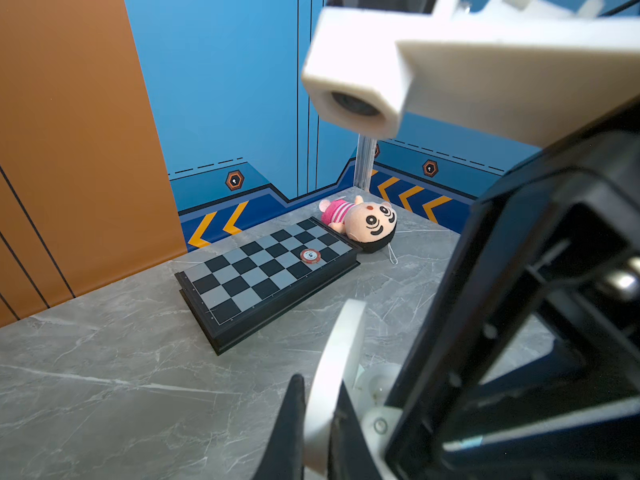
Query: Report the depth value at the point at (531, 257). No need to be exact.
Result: Approximately 56 millimeters.
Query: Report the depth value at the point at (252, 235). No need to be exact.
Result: Approximately 642 millimeters.
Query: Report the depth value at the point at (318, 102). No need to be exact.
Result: Approximately 89 millimeters.
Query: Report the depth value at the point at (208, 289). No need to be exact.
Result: Approximately 440 millimeters.
